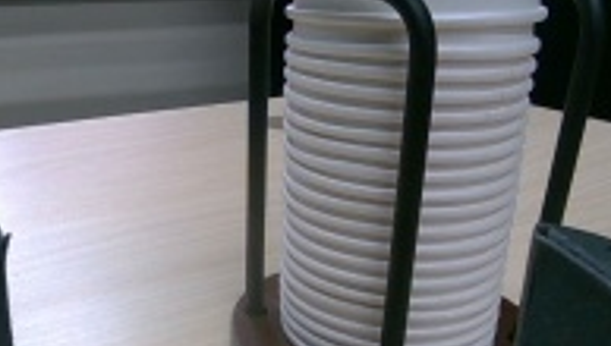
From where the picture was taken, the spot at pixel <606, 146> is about 547mm away.
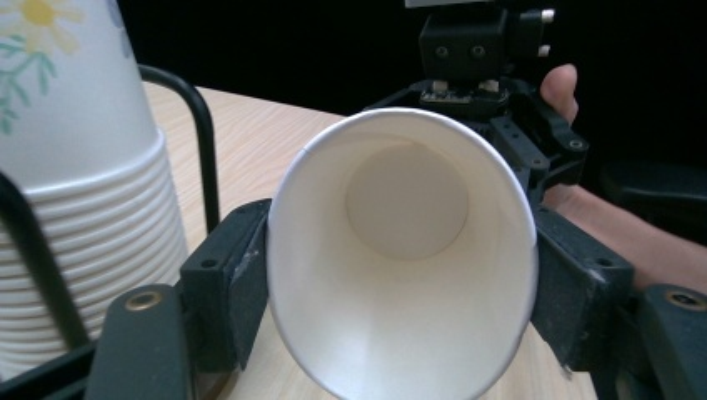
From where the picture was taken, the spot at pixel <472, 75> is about 204mm away.
